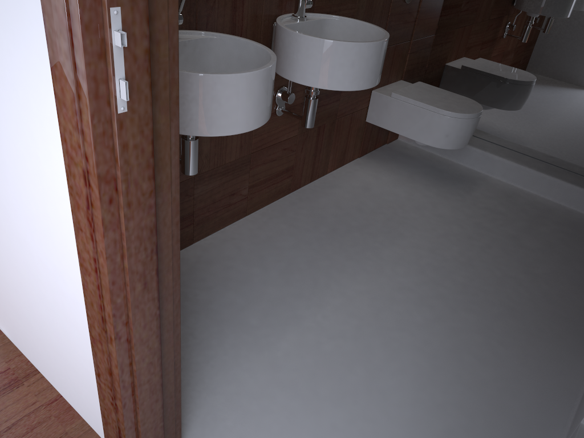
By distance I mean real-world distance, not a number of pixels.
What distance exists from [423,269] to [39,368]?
57.5 inches

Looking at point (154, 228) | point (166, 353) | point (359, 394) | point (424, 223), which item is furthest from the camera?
point (424, 223)

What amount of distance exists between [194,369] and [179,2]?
1120 millimetres

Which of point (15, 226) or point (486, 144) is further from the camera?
point (486, 144)

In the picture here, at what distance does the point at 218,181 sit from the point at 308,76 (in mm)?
573

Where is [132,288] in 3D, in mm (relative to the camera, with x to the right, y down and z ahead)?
(-273, 120, 865)

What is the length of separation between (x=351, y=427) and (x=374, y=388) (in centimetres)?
17

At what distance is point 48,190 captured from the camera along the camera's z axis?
3.17ft

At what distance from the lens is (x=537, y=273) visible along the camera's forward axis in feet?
7.21

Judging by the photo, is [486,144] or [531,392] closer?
[531,392]

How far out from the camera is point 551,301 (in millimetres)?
2043

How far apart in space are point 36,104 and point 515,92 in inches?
105

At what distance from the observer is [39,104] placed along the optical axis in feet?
2.81

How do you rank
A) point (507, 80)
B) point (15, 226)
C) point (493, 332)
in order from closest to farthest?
point (15, 226) → point (493, 332) → point (507, 80)

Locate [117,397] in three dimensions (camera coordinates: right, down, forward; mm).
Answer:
(-346, 353, 1001)

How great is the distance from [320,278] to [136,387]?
1.09 m

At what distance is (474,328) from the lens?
186 cm

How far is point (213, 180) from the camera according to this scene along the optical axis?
2.01 meters

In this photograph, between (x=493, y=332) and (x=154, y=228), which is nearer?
(x=154, y=228)

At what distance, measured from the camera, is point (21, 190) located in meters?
1.05

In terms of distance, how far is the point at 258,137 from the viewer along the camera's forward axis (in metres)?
2.12

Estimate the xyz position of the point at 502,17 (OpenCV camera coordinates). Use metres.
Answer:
(1.15, -1.10, 2.76)

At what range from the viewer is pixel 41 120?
34.4 inches
